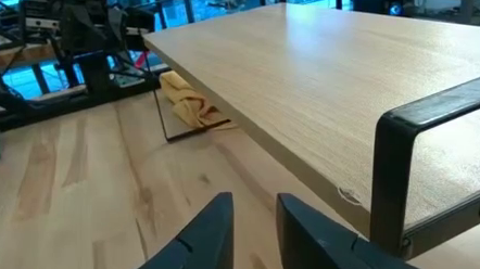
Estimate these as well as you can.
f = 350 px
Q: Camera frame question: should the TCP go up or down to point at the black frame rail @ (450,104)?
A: up
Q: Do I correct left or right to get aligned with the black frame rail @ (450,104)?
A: right
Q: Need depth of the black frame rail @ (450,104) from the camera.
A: 84 mm
